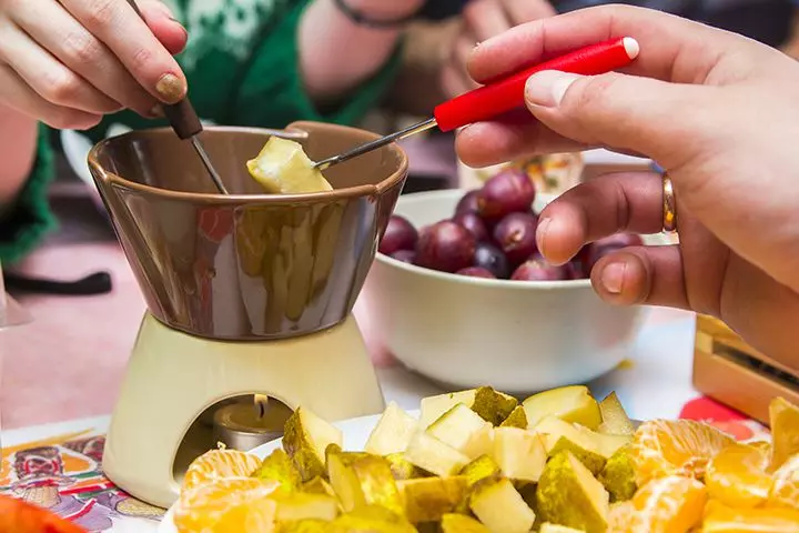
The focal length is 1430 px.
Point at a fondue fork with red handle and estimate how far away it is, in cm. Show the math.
Position in the image: (504, 94)
Edge pixels: (315, 166), (637, 41)
Apparent size = sqrt((637 - 315)^2 + (166 - 41)^2) = 345 px
True size ≈ 14.0 cm
Depth = focal length * true size / apparent size = 1430 * 14.0 / 345 = 58.0 cm
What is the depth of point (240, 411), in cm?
62.7
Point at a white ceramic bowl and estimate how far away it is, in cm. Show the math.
Position in the image: (492, 319)
Edge pixels: (365, 288), (627, 354)
Apparent size = sqrt((627 - 365)^2 + (354 - 288)^2) = 270 px
True size ≈ 12.7 cm
Depth = focal length * true size / apparent size = 1430 * 12.7 / 270 = 67.3 cm
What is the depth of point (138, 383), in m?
0.602
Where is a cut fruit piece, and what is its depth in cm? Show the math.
Position in the image: (675, 449)
Edge pixels: (630, 456), (734, 439)
Apparent size = sqrt((734 - 630)^2 + (456 - 439)^2) = 105 px
True size ≈ 4.0 cm
Depth = focal length * true size / apparent size = 1430 * 4.0 / 105 = 54.5 cm
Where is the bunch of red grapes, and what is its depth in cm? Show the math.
Position in the image: (492, 238)
Edge pixels: (385, 233), (640, 242)
Apparent size = sqrt((640 - 385)^2 + (242 - 233)^2) = 255 px
True size ≈ 12.8 cm
Depth = focal length * true size / apparent size = 1430 * 12.8 / 255 = 71.8 cm
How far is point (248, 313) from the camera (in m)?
0.580
